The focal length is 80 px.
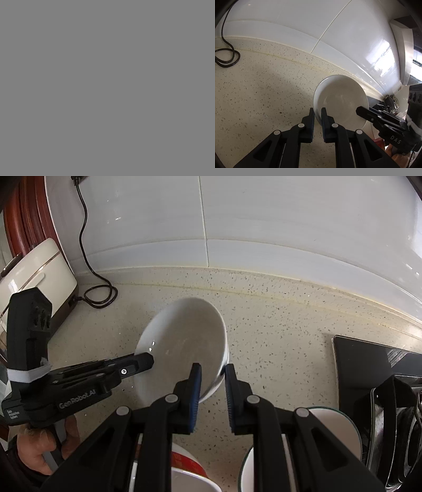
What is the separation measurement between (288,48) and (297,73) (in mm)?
83

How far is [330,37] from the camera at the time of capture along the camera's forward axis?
20.4cm

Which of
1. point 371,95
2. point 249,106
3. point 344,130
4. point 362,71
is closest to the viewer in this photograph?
point 344,130

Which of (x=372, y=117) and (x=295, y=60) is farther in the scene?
(x=295, y=60)

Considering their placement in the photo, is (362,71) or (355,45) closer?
(355,45)

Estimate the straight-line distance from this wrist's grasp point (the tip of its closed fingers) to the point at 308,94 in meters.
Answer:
0.057

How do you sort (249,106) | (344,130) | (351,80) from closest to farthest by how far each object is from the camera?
1. (344,130)
2. (249,106)
3. (351,80)

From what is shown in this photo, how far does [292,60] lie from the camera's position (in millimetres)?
226

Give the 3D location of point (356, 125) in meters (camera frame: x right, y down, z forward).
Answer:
(0.077, 0.072, 0.131)

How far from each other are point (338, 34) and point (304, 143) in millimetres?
283

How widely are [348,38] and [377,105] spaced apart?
0.952 ft

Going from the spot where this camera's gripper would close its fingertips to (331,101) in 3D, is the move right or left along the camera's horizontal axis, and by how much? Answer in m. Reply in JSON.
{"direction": "right", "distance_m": 0.029}

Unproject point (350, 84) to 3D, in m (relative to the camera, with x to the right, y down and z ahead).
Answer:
(0.068, -0.009, 0.152)

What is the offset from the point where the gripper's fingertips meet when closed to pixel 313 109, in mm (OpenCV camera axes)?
(-5, -6, -18)

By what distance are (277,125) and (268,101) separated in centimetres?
4.5

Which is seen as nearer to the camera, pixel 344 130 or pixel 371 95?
pixel 344 130

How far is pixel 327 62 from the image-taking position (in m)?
0.267

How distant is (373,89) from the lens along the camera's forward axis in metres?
0.528

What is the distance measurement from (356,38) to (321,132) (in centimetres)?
29.6

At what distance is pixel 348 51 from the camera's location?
252mm

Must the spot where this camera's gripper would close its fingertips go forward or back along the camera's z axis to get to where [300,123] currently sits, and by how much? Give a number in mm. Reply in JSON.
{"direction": "back", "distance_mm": 50}

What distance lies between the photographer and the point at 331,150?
4.61 inches

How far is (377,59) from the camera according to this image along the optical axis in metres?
0.296

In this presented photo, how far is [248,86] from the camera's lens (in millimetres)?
109

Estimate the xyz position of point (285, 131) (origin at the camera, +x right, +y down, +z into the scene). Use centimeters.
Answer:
(-3.2, 4.4, 6.9)

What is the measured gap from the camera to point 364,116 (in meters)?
0.121

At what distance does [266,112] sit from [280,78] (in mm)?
87
